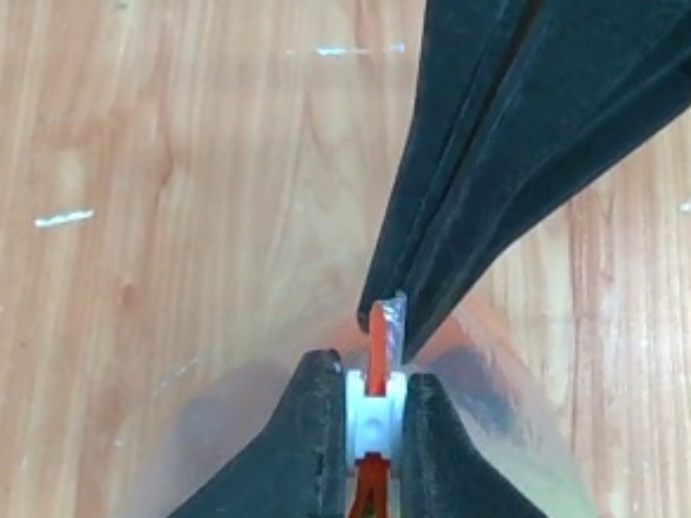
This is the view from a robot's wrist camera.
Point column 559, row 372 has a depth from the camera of 380 mm.
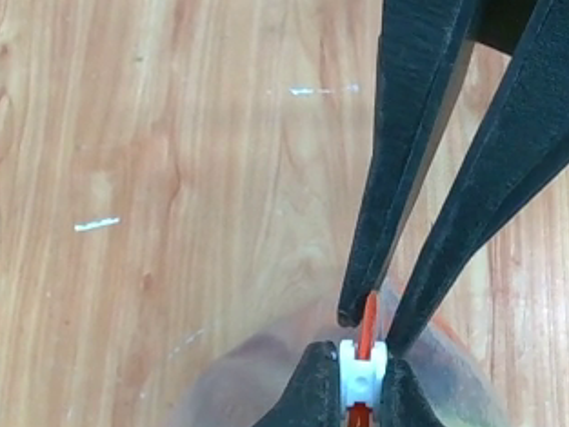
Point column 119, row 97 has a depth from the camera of 452 mm.
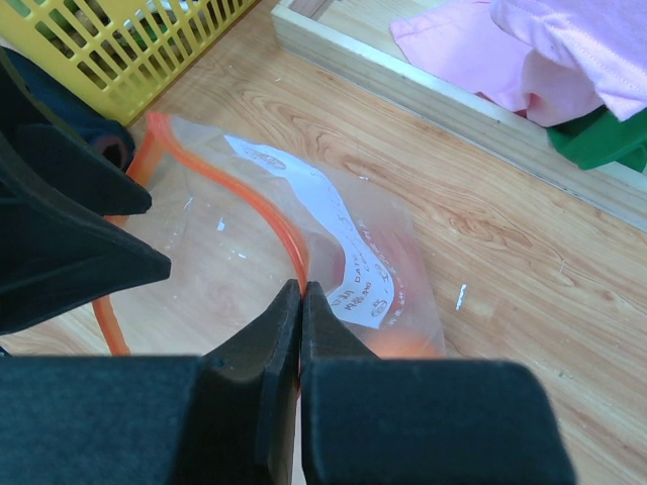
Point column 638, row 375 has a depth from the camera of 344 mm.
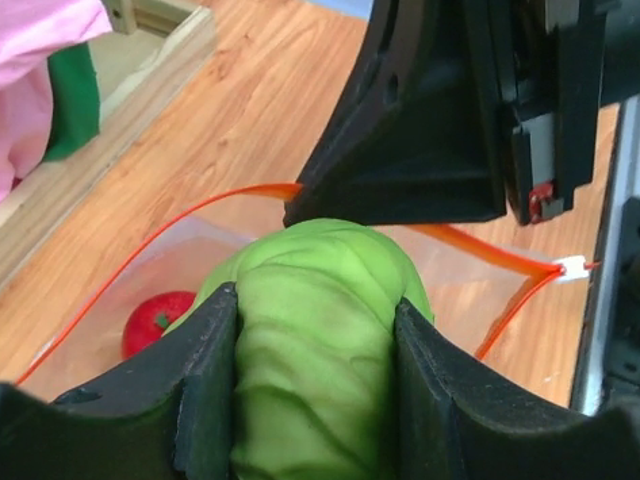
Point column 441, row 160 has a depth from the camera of 174 mm.
